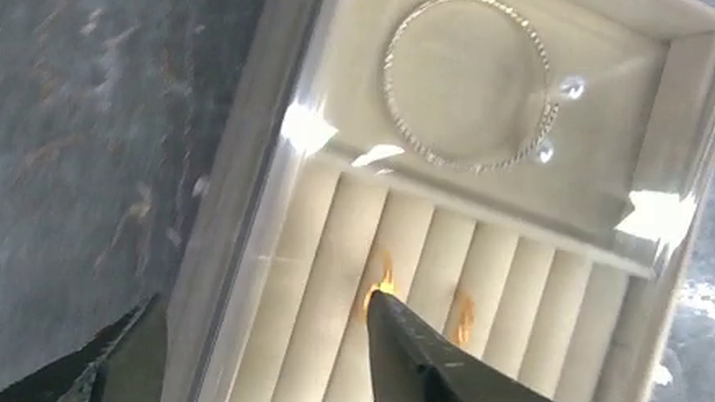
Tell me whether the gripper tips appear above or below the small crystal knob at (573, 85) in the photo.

below

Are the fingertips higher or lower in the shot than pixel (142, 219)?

lower

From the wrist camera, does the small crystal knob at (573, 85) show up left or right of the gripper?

right

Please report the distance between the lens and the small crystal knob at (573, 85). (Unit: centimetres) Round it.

22 centimetres

